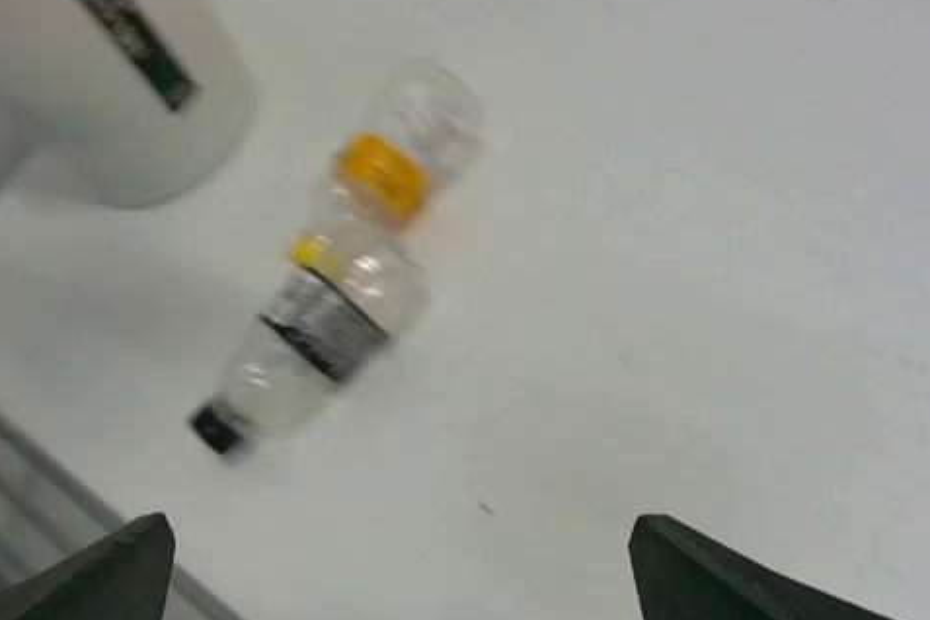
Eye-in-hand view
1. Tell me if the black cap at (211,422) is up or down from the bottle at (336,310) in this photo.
down
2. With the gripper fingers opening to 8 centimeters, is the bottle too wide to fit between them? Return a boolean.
false
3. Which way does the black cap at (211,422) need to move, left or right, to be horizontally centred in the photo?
right
